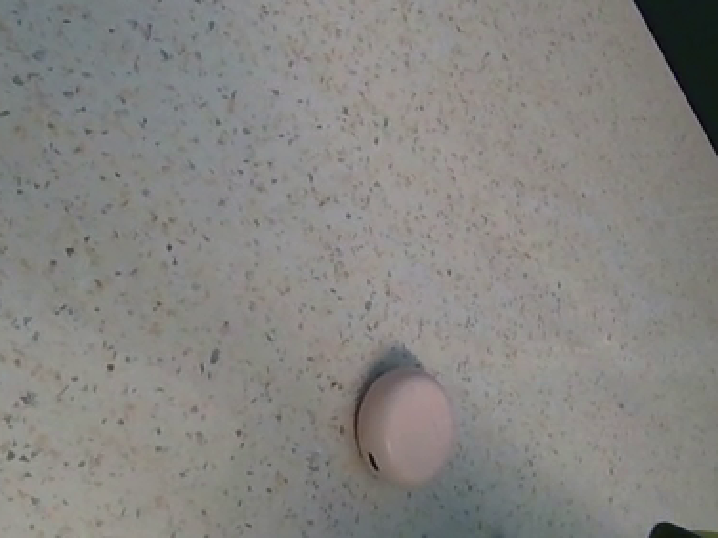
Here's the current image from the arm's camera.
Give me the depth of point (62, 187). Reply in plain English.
The camera is separated from point (62, 187) by 0.219 m.

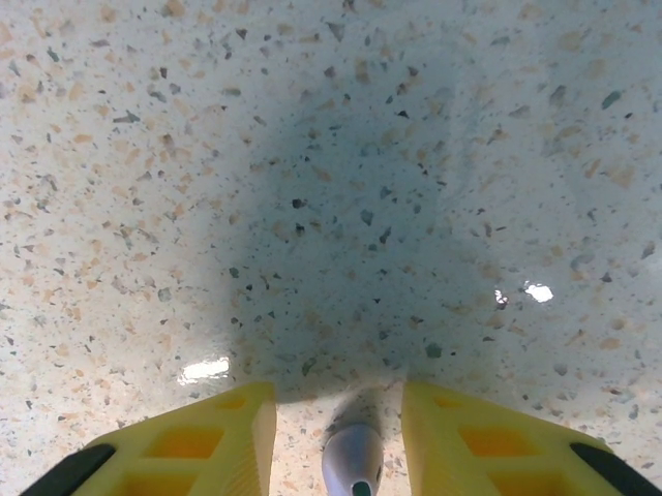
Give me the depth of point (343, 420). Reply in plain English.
The camera is separated from point (343, 420) by 0.097 m.

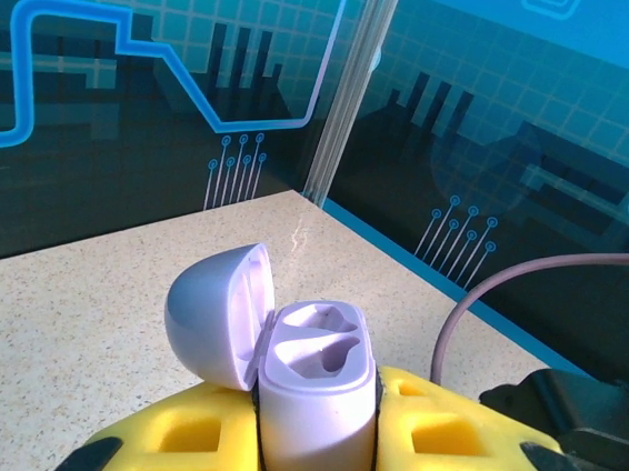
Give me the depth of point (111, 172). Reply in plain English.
The camera is separated from point (111, 172) by 0.565 m.

